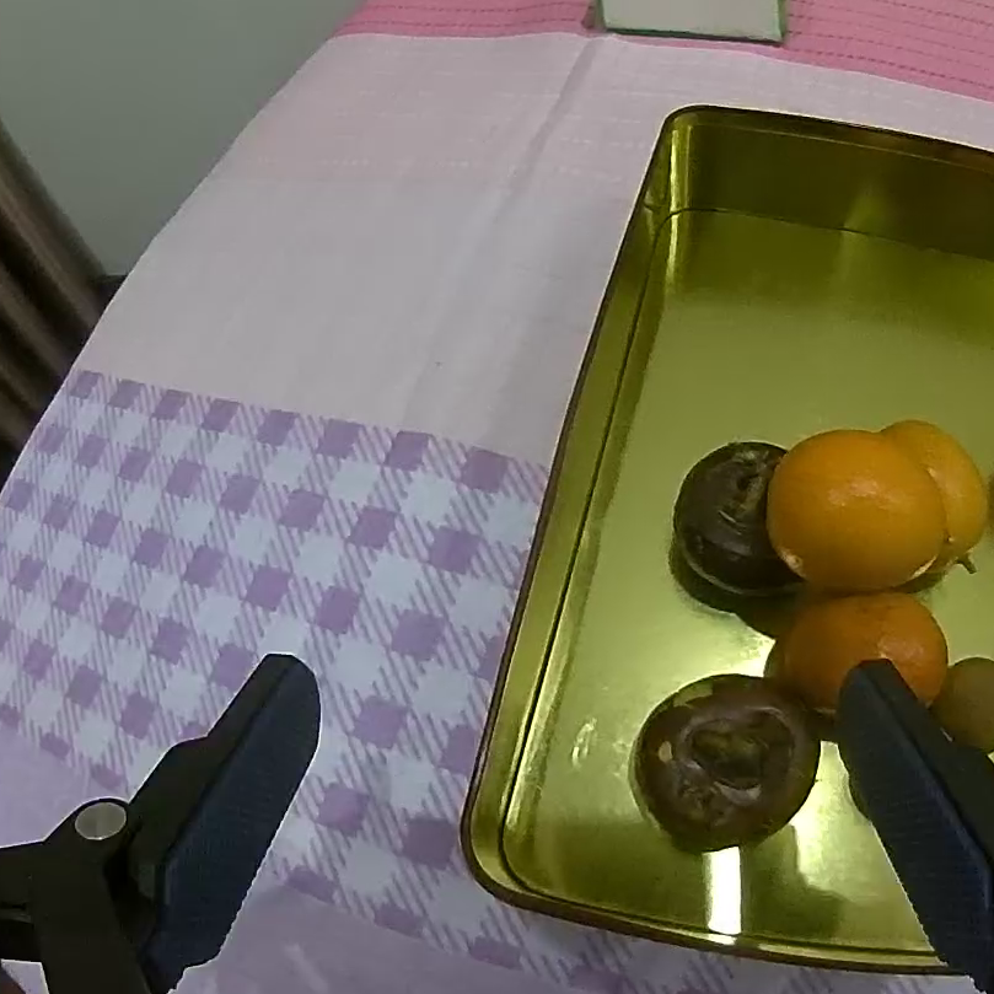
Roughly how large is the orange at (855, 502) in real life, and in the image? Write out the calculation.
Real size ≈ 3.4 cm
Edge pixels: (855, 430), (855, 590)
Size in the image = 590 − 430 = 160 px
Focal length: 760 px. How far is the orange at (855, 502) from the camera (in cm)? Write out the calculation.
Distance = focal length × real size / size in the image = 760 × 3.4 / 160 = 16.1 cm
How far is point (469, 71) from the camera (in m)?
0.334
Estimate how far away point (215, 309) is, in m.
0.267
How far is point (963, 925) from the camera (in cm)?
6.3
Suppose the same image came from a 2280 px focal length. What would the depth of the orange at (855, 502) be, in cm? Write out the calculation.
Distance = focal length × real size / size in the image = 2280 × 3.4 / 160 = 48.5 cm
